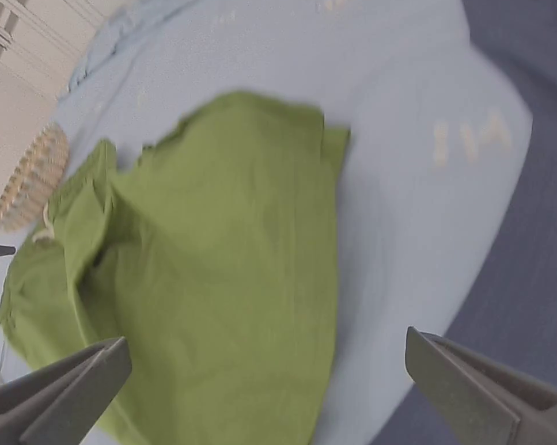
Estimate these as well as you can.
1. I want the depth gap: how far behind pixel 290,426 is pixel 349,205?
48 millimetres.
2. I want the depth gap: how far behind pixel 327,329 is pixel 402,190?
23 millimetres.
3. I want the depth gap: how far behind pixel 375,285 is pixel 134,267?
98 millimetres.
4. Depth reading at pixel 114,44?
783 millimetres.
5. How far is pixel 327,329 away from pixel 349,205?
79 millimetres.
6. What is the Euclidean distance between pixel 114,44 and pixel 375,285?
1050 millimetres.
